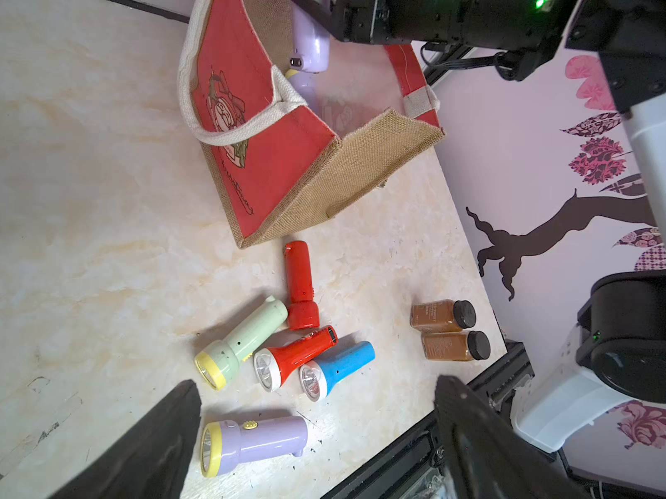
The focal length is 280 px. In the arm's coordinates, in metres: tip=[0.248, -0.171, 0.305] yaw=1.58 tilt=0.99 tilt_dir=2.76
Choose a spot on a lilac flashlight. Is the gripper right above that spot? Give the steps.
Lilac flashlight: at (258, 440)
Going straight down, the gripper lands at: (191, 378)
Offset right in the image ≈ 0.075 m
Offset up in the image ≈ -0.060 m
Image right, in the arm's axes = (cos(yaw), sin(yaw)) = (cos(1.58), sin(1.58)) = (-0.009, 1.000)
Image up, in the arm's axes = (-sin(yaw), cos(yaw)) = (-1.000, -0.009)
Move = offset right × image right + offset up × image up = 0.075 × (-0.009, 1.000) + (-0.060) × (-1.000, -0.009) = (0.059, 0.076) m
New position = tip + move = (0.248, -0.171) + (0.059, 0.076) = (0.307, -0.095) m
Distance to move = √(0.059² + 0.076²) = 0.096 m
Lined up (within 0.02 m)? 0.096 ≥ 0.02, so no
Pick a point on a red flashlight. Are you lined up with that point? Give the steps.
Red flashlight: at (277, 362)
Going straight down, the gripper lands at: (191, 378)
Offset right in the image ≈ 0.089 m
Offset up in the image ≈ 0.016 m
Image right, in the arm's axes = (cos(yaw), sin(yaw)) = (cos(1.58), sin(1.58)) = (-0.009, 1.000)
Image up, in the arm's axes = (-sin(yaw), cos(yaw)) = (-1.000, -0.009)
Move = offset right × image right + offset up × image up = 0.089 × (-0.009, 1.000) + 0.016 × (-1.000, -0.009) = (-0.017, 0.089) m
New position = tip + move = (0.248, -0.171) + (-0.017, 0.089) = (0.231, -0.082) m
Distance to move = √((-0.017)² + 0.089²) = 0.091 m
Lined up (within 0.02 m)? 0.091 ≥ 0.02, so no
